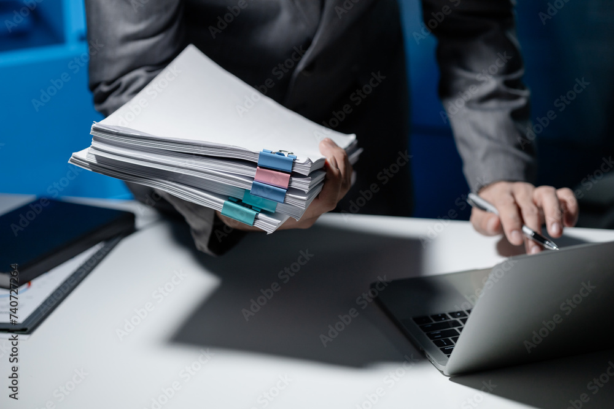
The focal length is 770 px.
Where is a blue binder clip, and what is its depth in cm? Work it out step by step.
Pixel: (276, 160)
Opposite edges: (258, 157), (293, 162)
Apparent span = √((293 − 258)² + (162 − 157)²) = 35 px
True span ≈ 4.0 cm
Distance = focal length × true span / apparent span = 770 × 4.0 / 35 = 88.0 cm
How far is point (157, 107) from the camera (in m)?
0.95
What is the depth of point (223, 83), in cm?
105.5
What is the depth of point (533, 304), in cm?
82.8
